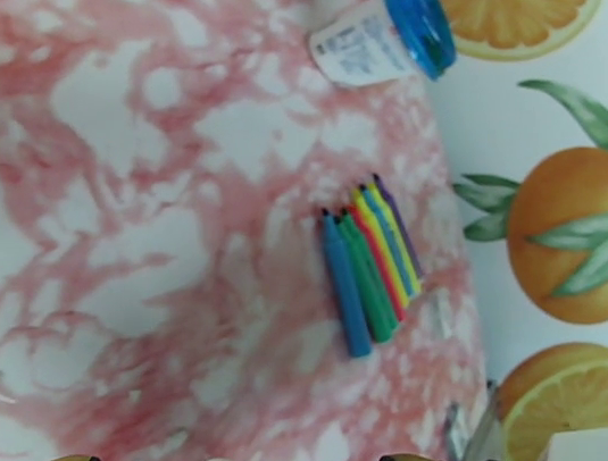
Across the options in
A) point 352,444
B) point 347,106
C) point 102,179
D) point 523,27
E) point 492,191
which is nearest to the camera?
point 102,179

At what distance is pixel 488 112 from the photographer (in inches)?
26.28

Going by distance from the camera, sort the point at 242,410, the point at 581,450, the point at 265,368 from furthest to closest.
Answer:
the point at 265,368, the point at 242,410, the point at 581,450

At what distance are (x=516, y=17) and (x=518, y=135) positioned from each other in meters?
0.177

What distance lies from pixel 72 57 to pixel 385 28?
240 millimetres

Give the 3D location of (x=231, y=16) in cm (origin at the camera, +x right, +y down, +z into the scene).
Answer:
(-4.9, -15.7, 32.5)

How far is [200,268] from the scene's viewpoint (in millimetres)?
264

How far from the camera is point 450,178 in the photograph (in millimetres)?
654

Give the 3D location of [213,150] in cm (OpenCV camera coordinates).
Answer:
(-5.5, -4.9, 28.8)

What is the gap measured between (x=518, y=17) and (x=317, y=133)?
445 mm

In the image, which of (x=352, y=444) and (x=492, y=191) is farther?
(x=492, y=191)

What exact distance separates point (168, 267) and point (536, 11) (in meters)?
0.635

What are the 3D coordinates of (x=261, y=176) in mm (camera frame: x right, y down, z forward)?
(-28, -36, 322)

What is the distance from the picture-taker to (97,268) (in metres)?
0.211

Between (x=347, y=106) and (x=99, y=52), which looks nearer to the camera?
(x=99, y=52)

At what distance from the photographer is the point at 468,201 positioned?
0.717 metres

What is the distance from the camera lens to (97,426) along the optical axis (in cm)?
19.4

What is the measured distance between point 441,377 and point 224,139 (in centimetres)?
38.6

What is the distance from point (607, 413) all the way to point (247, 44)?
77.4 cm

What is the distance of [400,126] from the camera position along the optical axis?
53.8 centimetres

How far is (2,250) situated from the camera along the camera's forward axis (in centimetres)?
17.3

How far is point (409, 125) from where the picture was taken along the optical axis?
562mm

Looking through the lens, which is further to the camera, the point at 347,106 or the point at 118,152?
the point at 347,106
